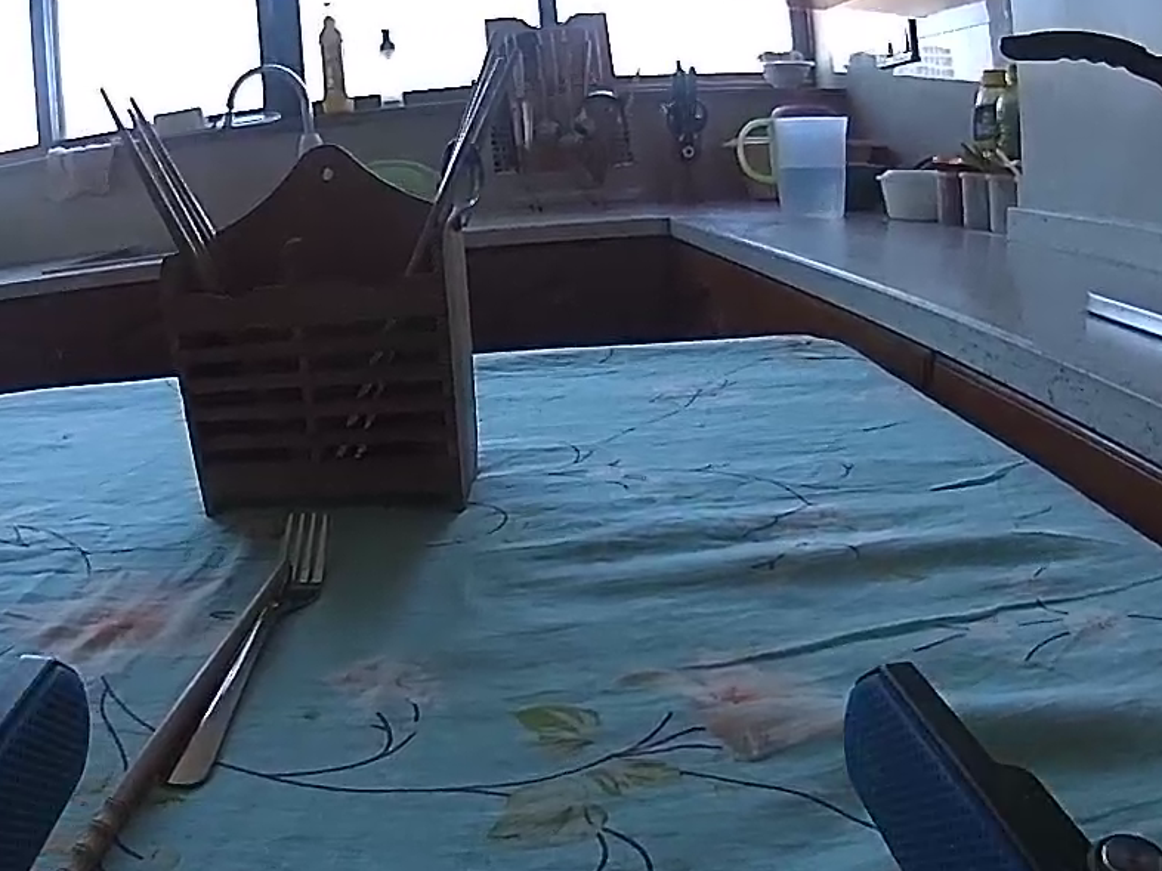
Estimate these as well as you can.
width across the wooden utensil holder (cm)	15.3
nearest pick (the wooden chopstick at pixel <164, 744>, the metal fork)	wooden chopstick
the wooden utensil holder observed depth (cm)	44.4
